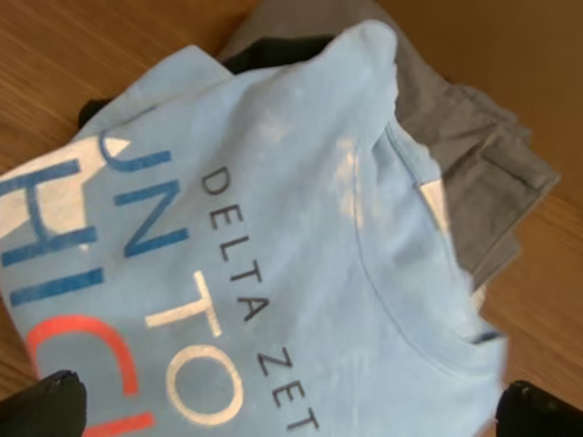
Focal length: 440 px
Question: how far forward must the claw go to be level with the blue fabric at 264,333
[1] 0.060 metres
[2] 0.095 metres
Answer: [2]

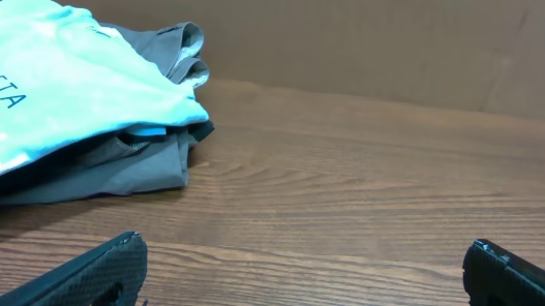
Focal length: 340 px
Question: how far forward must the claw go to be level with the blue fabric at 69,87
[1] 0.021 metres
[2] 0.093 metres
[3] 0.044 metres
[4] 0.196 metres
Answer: [4]

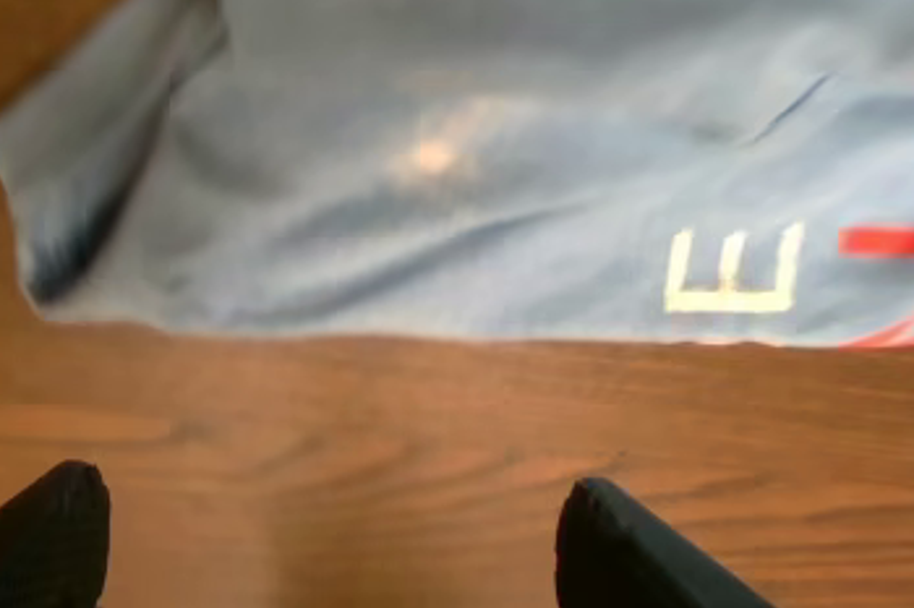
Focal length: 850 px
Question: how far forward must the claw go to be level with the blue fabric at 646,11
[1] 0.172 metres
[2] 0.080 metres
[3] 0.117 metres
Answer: [3]

